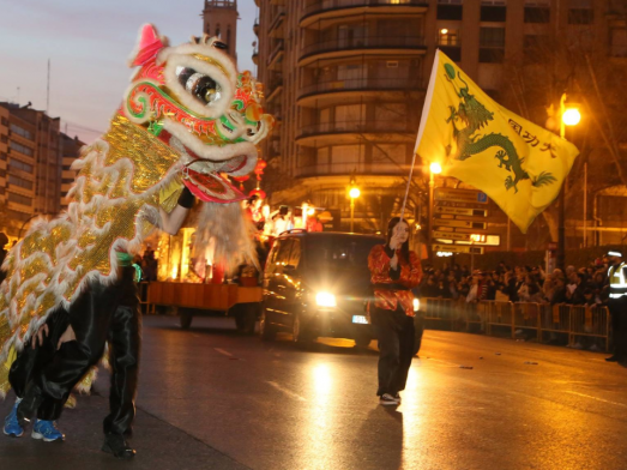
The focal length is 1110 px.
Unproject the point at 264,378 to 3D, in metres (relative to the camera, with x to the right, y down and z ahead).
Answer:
(-0.56, 1.64, 12.70)

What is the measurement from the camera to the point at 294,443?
7.95m

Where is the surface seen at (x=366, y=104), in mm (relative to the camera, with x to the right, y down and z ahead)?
(3613, -8916, 76354)

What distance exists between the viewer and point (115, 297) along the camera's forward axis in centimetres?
683

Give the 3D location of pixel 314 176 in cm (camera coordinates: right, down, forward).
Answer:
(8, -411, 7865)

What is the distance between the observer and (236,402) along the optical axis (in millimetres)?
10268

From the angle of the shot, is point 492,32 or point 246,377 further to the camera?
point 492,32

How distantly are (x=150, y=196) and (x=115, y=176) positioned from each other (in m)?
0.25

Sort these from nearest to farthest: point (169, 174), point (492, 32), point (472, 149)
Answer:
1. point (169, 174)
2. point (472, 149)
3. point (492, 32)

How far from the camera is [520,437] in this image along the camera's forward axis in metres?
8.66

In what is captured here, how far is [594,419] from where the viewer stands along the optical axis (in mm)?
10014

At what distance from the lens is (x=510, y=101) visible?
51662 mm

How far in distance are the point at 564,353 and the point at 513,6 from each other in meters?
55.4

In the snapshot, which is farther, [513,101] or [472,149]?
[513,101]

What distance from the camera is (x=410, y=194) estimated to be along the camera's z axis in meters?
60.7

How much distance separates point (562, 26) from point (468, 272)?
14.5 meters

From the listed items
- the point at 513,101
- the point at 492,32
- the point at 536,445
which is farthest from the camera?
the point at 492,32

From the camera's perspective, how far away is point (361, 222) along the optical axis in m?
73.0

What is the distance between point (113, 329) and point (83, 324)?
0.22m

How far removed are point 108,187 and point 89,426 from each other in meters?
2.50

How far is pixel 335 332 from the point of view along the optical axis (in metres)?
17.9

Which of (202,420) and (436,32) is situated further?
(436,32)

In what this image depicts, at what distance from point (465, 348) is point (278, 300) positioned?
4.34 meters
